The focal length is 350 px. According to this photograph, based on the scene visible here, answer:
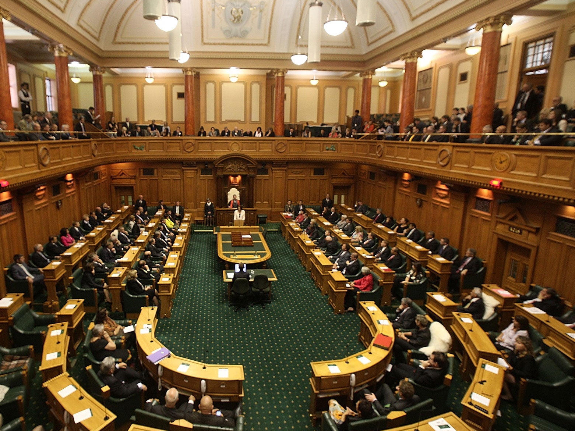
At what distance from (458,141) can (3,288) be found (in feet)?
43.3

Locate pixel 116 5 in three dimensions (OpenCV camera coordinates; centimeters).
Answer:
(-772, -952, 1490)

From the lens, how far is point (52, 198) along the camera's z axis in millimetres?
11354

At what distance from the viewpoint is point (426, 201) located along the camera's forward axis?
13115 mm

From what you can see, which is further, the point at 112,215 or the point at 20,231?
the point at 112,215

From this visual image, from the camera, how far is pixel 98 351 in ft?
19.6

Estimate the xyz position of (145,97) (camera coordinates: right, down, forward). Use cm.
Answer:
(-861, -717, 2036)

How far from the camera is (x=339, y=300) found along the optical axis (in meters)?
9.36

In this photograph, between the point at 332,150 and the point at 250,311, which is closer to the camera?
the point at 250,311

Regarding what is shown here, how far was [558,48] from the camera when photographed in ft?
36.5

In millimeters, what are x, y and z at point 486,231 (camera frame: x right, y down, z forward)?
(5529, 433, 10371)

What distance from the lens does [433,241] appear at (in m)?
11.6

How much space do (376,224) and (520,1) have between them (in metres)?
8.15

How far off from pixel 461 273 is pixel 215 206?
39.2 ft

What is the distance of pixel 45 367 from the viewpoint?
5.42 metres

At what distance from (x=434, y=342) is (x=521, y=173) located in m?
4.38

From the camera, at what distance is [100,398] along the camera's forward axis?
554cm

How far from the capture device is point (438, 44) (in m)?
14.2

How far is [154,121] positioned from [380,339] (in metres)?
18.7

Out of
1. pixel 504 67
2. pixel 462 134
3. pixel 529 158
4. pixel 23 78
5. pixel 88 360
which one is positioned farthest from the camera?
pixel 23 78

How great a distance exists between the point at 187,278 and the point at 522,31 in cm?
1402

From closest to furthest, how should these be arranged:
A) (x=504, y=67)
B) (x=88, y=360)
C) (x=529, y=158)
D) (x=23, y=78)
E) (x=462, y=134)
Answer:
(x=88, y=360), (x=529, y=158), (x=462, y=134), (x=504, y=67), (x=23, y=78)

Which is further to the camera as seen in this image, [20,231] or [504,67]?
[504,67]
